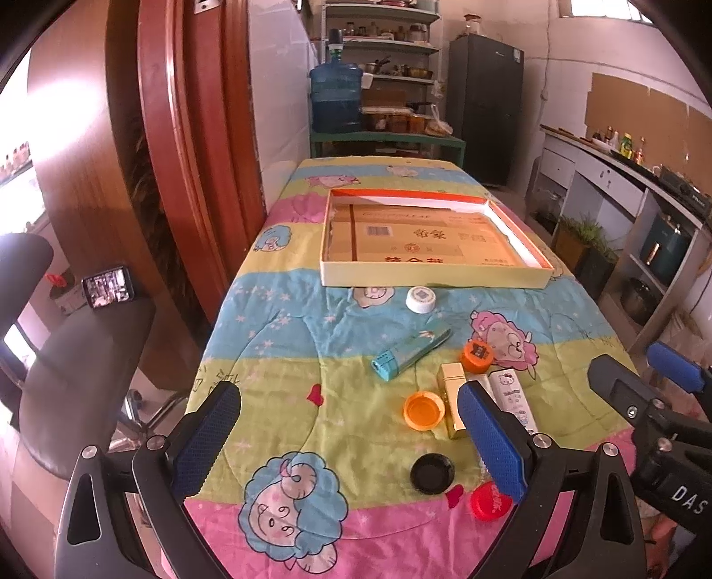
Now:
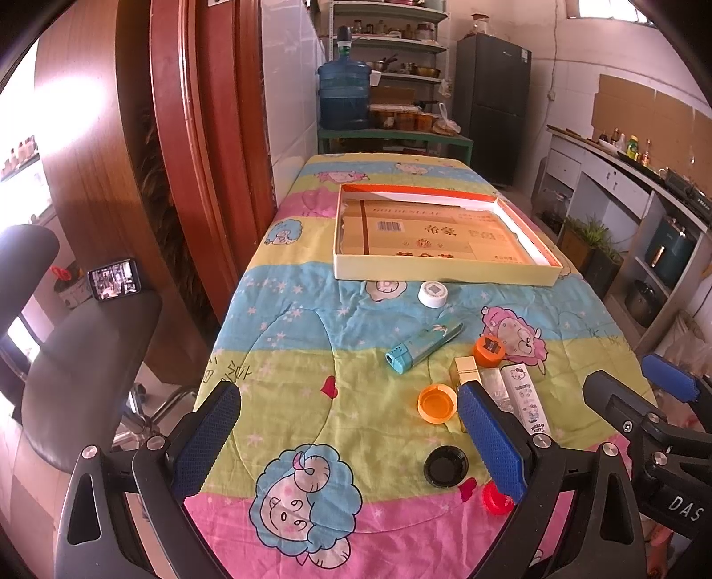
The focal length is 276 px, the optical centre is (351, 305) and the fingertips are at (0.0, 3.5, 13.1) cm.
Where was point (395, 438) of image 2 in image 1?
[381, 445]
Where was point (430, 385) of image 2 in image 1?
[416, 392]
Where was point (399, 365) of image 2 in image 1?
[385, 373]
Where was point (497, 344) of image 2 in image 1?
[485, 350]
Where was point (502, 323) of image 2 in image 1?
[491, 327]
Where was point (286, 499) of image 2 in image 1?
[273, 506]
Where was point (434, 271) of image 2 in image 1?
[422, 276]
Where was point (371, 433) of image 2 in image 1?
[357, 440]
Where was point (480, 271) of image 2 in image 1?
[469, 274]
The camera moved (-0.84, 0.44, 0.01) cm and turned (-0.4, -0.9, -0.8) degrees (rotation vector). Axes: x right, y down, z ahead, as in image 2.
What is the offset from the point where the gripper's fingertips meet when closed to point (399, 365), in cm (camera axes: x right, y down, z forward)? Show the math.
Match in image 1: (385, 373)
Lens distortion: small
Without the rotation = (385, 373) rotated by (0.4, 0.9, 0.8) degrees = (388, 372)
Parallax in x = 388 - 399 = -11 px
Pixels from centre = 388 - 351 = 37 px
Depth = (focal length * move right - pixels from centre * move ahead) / parallax = (276 * (-0.84) - 37 * 0.01) / (-11) = (-231.84 - 0.37) / (-11) = -232.21 / (-11) = 21.1 cm
Right of the camera ~ 3.8 cm
Down from the camera ~ 4.8 cm
From the fingertips = (right, down, depth) - fingertips = (3.8, 4.8, 21.1) - (0.0, 3.5, 13.1) = (3.8, 1.3, 8.0) cm
Would the fingertips close on that exact spot? no
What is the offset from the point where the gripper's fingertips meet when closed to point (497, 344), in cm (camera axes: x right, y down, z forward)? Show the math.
Match in image 1: (485, 350)
Lens distortion: too large to triangulate
Depth ~ 22.2 cm
Right of the camera ~ 13.2 cm
Down from the camera ~ 3.6 cm
From the fingertips = (right, down, depth) - fingertips = (13.2, 3.6, 22.2) - (0.0, 3.5, 13.1) = (13.2, 0.1, 9.1) cm
Would the fingertips close on that exact spot? no
